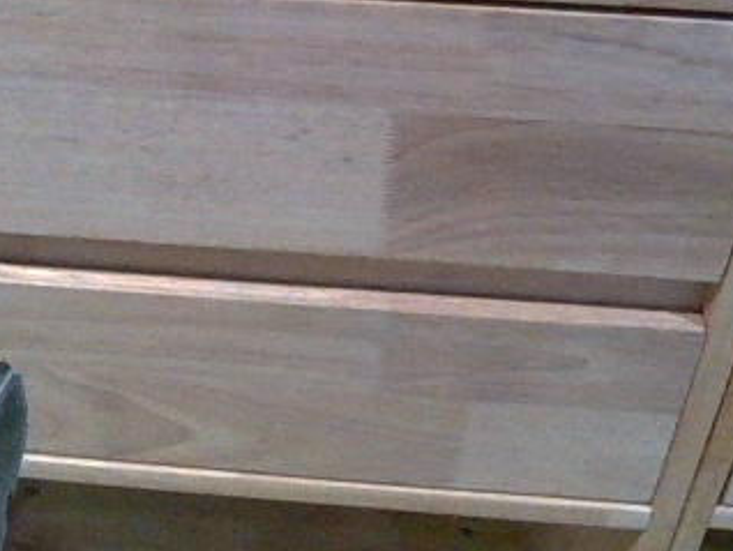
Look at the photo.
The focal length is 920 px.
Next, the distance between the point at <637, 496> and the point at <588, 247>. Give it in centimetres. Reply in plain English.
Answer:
As the crow flies, the point at <637, 496> to the point at <588, 247> is 18.0 centimetres.
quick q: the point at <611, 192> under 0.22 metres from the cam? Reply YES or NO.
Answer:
NO.
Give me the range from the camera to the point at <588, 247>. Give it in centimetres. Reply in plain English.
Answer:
The point at <588, 247> lies at roughly 45.3 centimetres from the camera.
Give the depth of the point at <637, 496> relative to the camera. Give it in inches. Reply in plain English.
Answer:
Looking through the camera, the point at <637, 496> is about 21.8 inches away.
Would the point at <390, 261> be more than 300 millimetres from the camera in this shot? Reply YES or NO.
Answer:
YES.
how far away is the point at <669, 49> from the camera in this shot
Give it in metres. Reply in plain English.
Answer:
From the viewpoint of this photo, the point at <669, 49> is 0.390 metres away.
